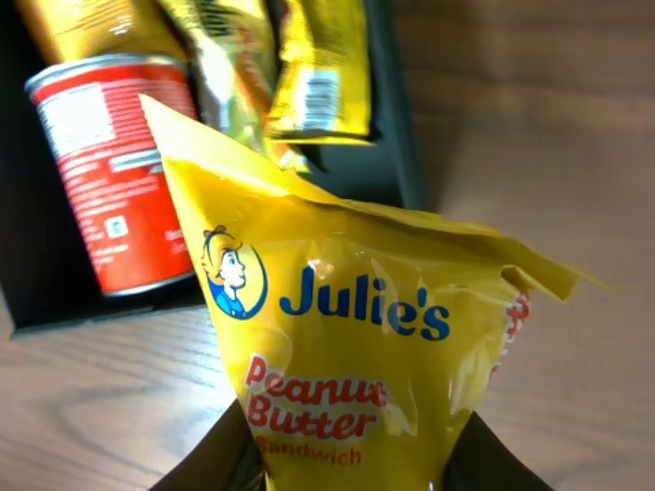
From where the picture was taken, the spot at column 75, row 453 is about 33.7 centimetres away.
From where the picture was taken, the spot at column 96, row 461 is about 33.4 centimetres away.
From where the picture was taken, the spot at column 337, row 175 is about 23.8 centimetres away.
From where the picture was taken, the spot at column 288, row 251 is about 6.8 centimetres away.
